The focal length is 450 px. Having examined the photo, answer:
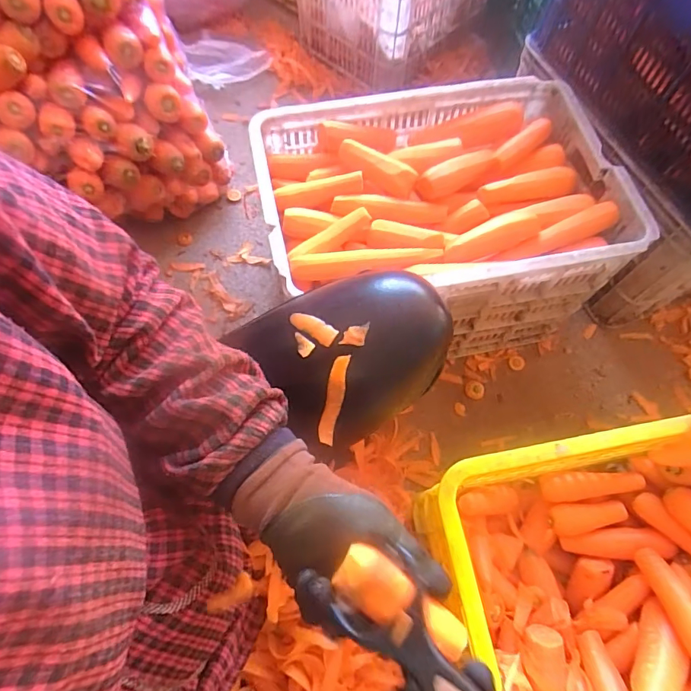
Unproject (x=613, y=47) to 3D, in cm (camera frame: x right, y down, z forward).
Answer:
(42.7, -47.5, 71.8)

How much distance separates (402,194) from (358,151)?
0.311 feet

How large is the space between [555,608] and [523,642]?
6.4cm

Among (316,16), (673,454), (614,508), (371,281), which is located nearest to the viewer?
(371,281)

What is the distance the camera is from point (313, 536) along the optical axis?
1.013 ft

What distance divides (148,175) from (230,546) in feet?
1.926

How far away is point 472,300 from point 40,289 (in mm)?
568

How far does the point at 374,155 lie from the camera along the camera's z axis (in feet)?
2.294

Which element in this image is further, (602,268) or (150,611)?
(602,268)

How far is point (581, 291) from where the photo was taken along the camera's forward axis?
0.707m

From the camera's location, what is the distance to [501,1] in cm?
120.8

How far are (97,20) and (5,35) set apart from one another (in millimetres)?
116

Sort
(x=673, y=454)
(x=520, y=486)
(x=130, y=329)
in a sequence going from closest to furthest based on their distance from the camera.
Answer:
(x=130, y=329) → (x=673, y=454) → (x=520, y=486)

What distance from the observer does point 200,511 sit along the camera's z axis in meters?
0.380

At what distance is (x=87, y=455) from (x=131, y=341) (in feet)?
0.335

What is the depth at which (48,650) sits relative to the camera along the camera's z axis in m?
0.188

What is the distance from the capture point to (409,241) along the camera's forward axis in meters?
0.673

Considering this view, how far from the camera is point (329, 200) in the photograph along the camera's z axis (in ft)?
2.227

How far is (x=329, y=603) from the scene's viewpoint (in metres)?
0.286

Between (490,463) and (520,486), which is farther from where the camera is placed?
(520,486)

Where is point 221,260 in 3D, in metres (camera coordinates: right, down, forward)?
(-0.259, -0.177, 0.938)

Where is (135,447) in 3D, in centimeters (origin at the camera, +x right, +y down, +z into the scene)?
(-14.7, 7.1, 31.4)

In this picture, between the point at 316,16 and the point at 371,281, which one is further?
the point at 316,16
